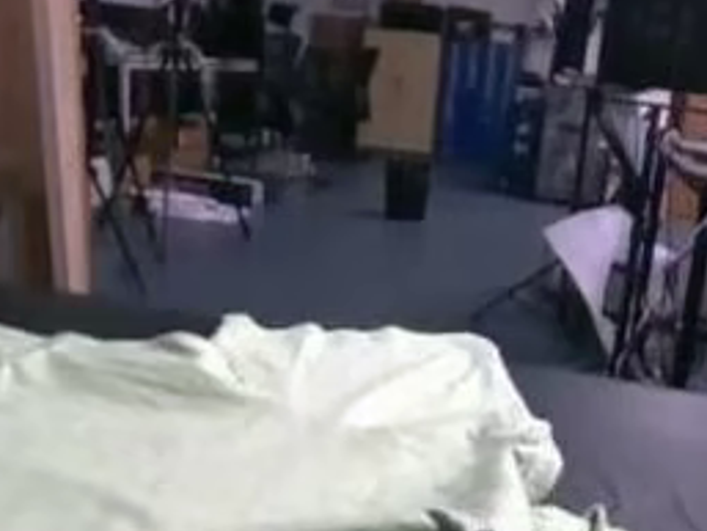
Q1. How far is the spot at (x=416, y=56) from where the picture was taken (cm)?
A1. 761.1 centimeters

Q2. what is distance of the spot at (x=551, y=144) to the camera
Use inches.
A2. 243.2 inches

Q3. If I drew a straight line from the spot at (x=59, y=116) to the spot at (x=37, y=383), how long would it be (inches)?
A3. 28.6 inches

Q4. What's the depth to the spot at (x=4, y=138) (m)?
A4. 1.530 meters

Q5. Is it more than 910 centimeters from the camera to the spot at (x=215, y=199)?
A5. no

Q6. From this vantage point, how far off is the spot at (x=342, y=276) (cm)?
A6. 394.6 centimeters

